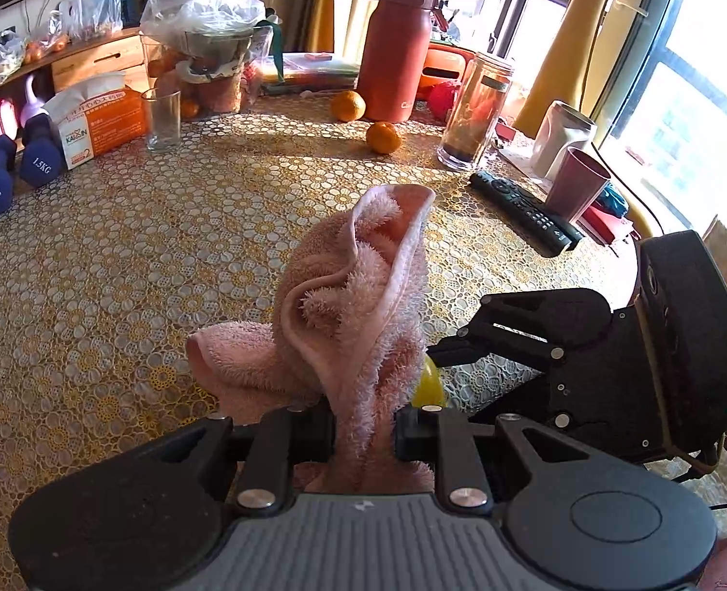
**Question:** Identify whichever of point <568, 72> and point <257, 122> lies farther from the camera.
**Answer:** point <568, 72>

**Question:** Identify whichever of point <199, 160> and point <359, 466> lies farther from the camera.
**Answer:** point <199, 160>

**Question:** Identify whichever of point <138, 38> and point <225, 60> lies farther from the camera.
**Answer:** point <138, 38>

